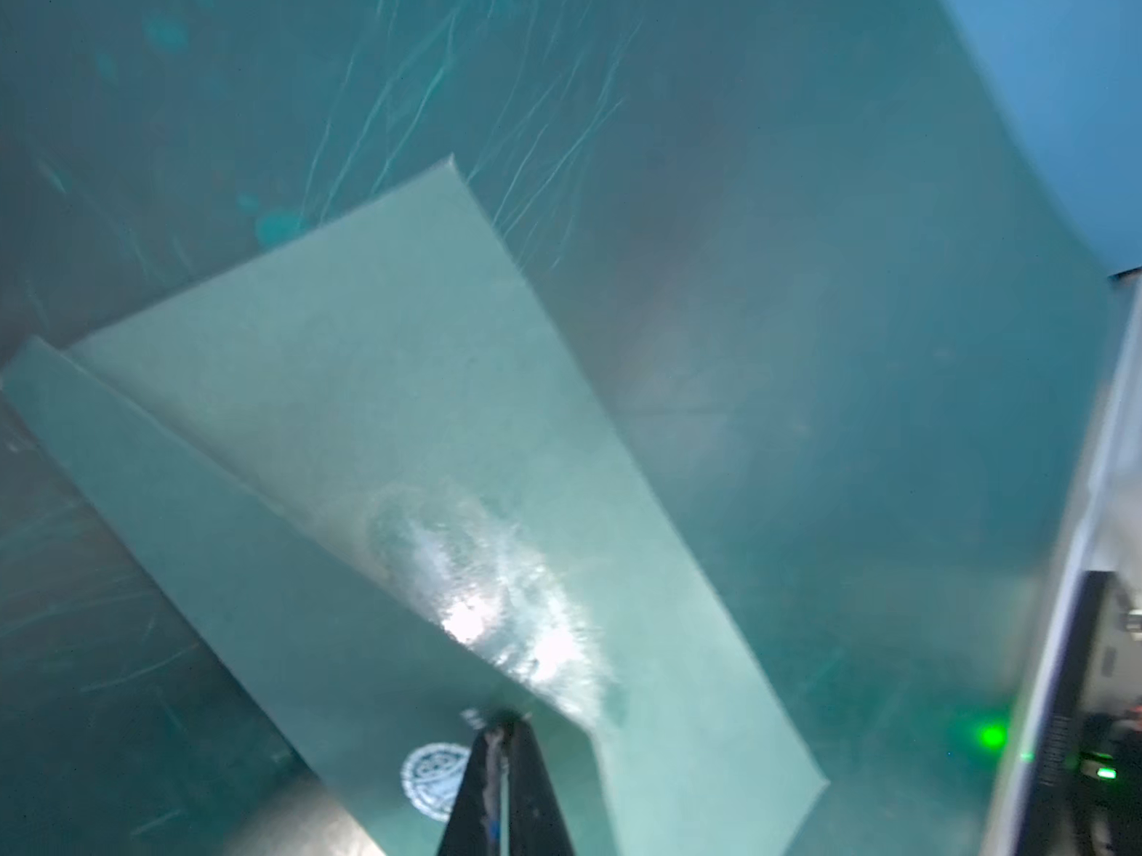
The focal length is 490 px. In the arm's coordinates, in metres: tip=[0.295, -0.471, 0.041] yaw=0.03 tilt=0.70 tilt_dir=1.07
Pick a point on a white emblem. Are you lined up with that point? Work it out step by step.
White emblem: at (431, 776)
Going straight down, the gripper lands at: (461, 685)
Offset right in the image: about -0.008 m
Offset up in the image: about -0.018 m
Image right, in the arm's axes = (cos(yaw), sin(yaw)) = (cos(0.03), sin(0.03)) = (1.000, 0.030)
Image up, in the arm's axes = (-sin(yaw), cos(yaw)) = (-0.030, 1.000)
Move = offset right * image right + offset up * image up = -0.008 * (1.000, 0.030) + (-0.018) * (-0.030, 1.000) = (-0.007, -0.018) m
Target = tip + move = (0.295, -0.471) + (-0.007, -0.018) = (0.288, -0.489) m
Distance to move = sqrt((-0.007)^2 + (-0.018)^2) = 0.019 m
Lined up (within 0.02 m)? 0.019 < 0.02, so yes
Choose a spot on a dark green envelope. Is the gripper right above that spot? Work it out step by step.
Dark green envelope: at (383, 408)
Going straight down, the gripper lands at: (461, 685)
Offset right in the image: about -0.021 m
Offset up in the image: about 0.064 m
Image right, in the arm's axes = (cos(yaw), sin(yaw)) = (cos(0.03), sin(0.03)) = (1.000, 0.030)
Image up, in the arm's axes = (-sin(yaw), cos(yaw)) = (-0.030, 1.000)
Move = offset right * image right + offset up * image up = -0.021 * (1.000, 0.030) + 0.064 * (-0.030, 1.000) = (-0.023, 0.063) m
Target = tip + move = (0.295, -0.471) + (-0.023, 0.063) = (0.272, -0.408) m
Distance to move = sqrt((-0.023)^2 + 0.063^2) = 0.067 m
Lined up (within 0.02 m)? 0.067 >= 0.02, so no
